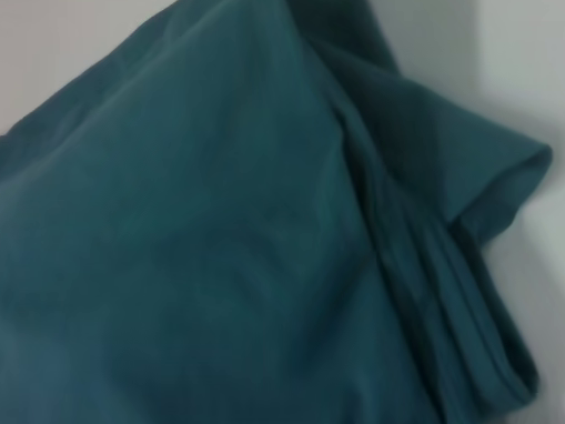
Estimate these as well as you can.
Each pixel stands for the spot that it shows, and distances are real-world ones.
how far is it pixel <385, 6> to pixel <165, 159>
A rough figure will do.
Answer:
11 centimeters.
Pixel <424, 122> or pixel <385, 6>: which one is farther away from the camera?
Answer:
Pixel <385, 6>.
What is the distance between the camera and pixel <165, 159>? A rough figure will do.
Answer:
25 centimeters.
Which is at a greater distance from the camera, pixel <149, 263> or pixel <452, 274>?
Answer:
Pixel <149, 263>.
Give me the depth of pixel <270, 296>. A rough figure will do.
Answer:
22 centimeters.
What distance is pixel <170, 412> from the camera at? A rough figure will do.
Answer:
22 centimeters.
